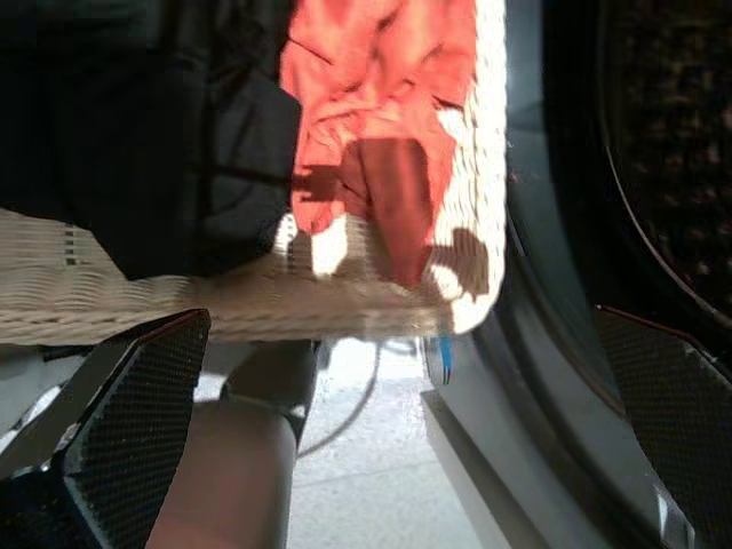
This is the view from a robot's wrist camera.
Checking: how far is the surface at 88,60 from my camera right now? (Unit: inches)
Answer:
Its depth is about 8.9in.
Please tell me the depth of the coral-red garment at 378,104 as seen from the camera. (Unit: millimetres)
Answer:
Close to 243mm.
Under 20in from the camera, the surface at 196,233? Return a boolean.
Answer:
true
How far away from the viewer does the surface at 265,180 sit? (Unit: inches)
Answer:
Close to 10.0in.
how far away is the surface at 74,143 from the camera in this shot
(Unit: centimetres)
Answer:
Estimated at 22.7cm.
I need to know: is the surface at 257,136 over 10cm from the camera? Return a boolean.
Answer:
true
